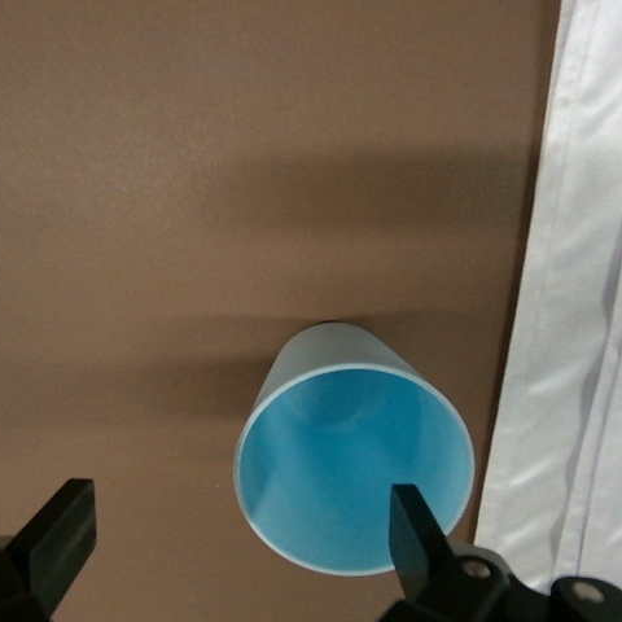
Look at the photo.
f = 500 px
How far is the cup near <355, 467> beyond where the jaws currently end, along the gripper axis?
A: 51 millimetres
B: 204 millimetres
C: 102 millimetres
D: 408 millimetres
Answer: A
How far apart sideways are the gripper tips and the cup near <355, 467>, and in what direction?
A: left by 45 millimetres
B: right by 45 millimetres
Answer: B
